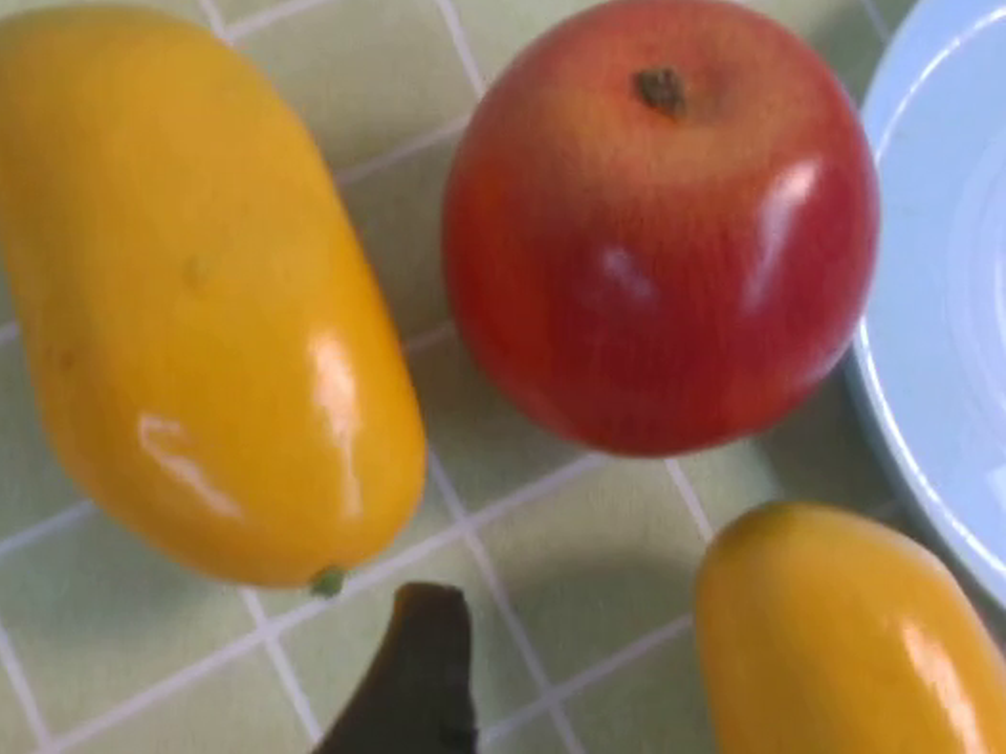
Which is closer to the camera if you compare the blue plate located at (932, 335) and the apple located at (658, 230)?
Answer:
The apple is in front.
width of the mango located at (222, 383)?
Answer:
I'd say 2.5 inches.
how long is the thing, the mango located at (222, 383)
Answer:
Roughly 4.5 inches.
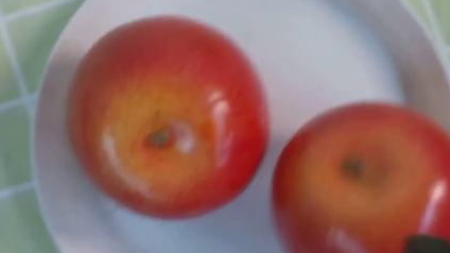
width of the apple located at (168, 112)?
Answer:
I'd say 3.0 inches.
